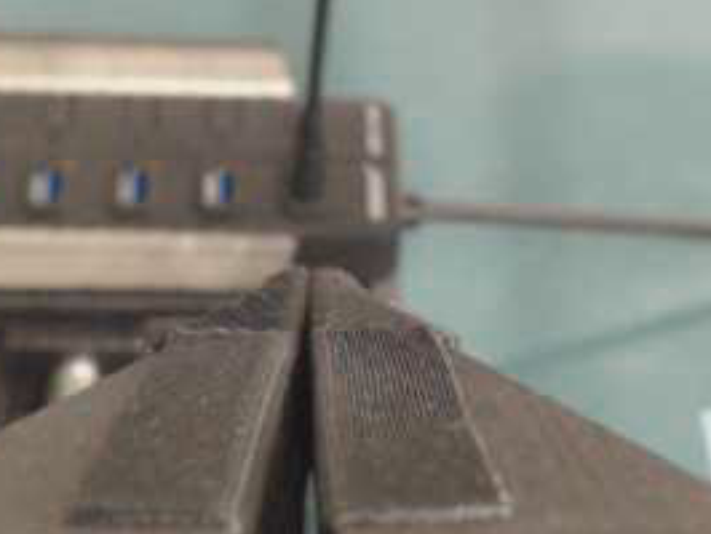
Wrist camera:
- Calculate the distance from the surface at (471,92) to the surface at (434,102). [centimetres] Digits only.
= 1.2
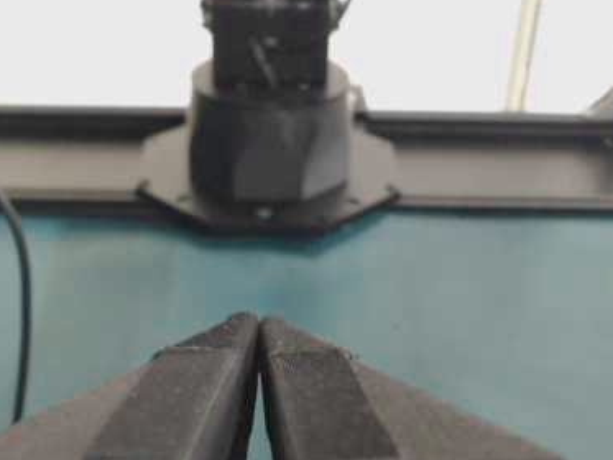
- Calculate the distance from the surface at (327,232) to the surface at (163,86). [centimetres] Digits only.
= 50.0
